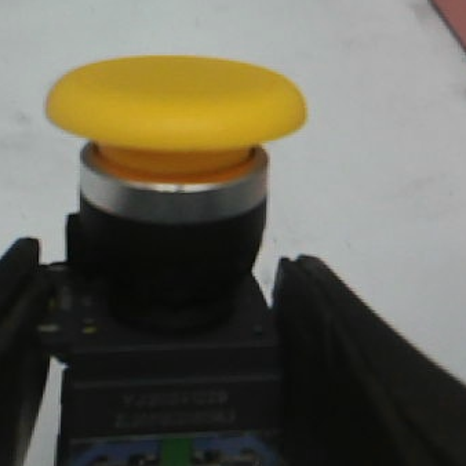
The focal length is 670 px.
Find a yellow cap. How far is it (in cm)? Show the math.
Location: (163, 115)
Opposite edges: (48, 115), (305, 115)
Span in pixels = 305 − 48 = 257 px
Actual span ≈ 4.1 cm
Distance from the camera = focal length × actual span / span in pixels = 670 × 4.1 / 257 = 10.7 cm
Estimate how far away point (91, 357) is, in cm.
10.1
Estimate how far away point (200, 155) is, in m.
0.104
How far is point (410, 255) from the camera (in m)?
0.264
